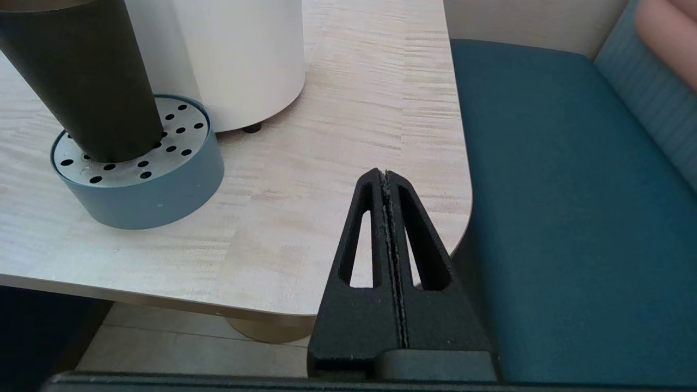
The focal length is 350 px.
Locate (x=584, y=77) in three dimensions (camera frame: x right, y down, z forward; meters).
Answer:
(0.725, -0.366, 1.052)

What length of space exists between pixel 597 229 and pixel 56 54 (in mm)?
827

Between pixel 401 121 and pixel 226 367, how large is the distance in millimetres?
913

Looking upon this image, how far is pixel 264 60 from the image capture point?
0.324 m

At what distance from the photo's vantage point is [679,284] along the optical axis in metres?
0.603

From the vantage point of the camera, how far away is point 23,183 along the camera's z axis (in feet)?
1.042

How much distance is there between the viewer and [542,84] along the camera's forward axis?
1.025 meters

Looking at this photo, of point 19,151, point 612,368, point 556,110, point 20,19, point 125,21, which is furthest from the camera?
point 556,110

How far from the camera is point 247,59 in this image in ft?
1.022

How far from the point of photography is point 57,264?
0.857ft

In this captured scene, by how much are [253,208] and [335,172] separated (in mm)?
83

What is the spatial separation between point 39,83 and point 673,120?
4.008 ft

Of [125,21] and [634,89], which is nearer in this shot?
[125,21]

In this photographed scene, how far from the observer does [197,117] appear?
30.5 cm

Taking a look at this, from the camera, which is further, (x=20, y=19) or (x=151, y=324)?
(x=151, y=324)

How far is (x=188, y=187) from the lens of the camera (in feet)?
0.913

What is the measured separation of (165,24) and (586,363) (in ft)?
2.223

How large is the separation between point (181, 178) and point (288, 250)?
0.325ft

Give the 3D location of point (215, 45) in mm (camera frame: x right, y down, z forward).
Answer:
(-110, -127, 290)

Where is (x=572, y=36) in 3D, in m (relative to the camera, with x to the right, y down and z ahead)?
(0.793, -0.567, 1.215)

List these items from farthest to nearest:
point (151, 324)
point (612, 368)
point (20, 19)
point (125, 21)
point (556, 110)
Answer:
point (151, 324) → point (556, 110) → point (612, 368) → point (125, 21) → point (20, 19)

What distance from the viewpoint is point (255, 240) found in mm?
279

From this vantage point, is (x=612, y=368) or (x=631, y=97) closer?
(x=612, y=368)
